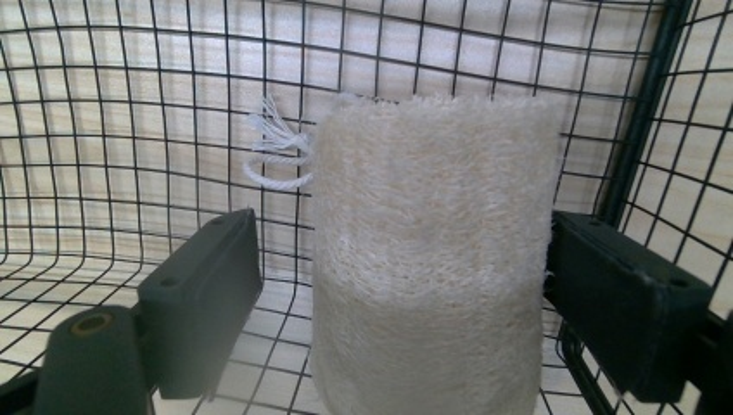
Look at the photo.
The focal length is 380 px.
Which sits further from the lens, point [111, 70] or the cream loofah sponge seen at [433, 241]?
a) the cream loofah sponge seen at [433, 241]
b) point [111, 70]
b
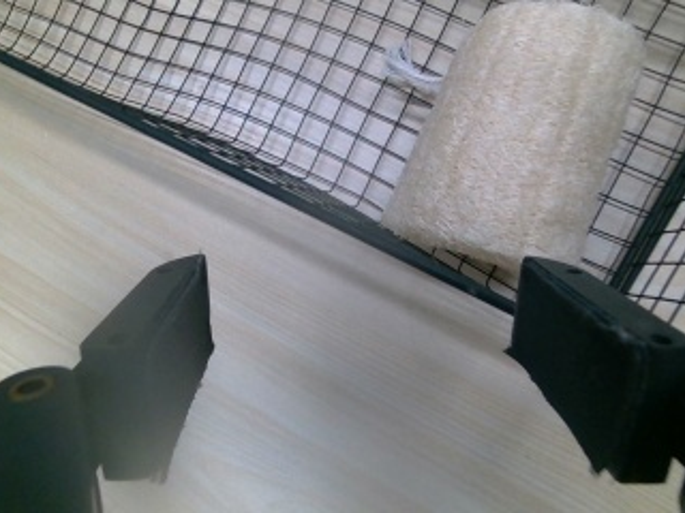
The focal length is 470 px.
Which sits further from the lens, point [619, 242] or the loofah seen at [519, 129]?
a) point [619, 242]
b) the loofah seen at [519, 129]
a
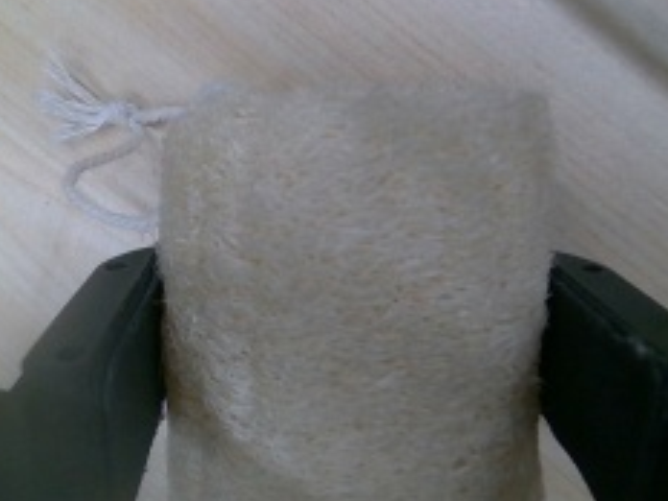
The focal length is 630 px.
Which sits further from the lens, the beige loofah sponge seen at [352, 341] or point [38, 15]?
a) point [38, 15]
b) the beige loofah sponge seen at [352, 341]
a
